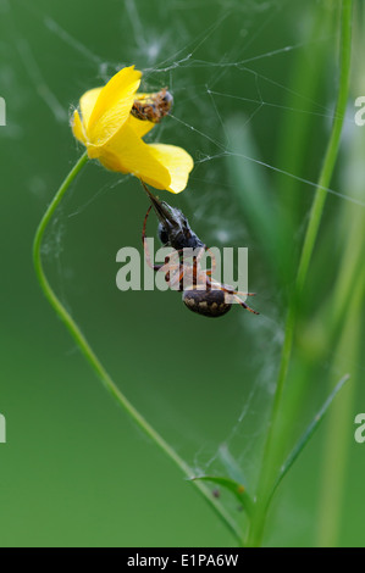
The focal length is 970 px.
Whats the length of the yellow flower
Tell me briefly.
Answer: 2 cm or so.
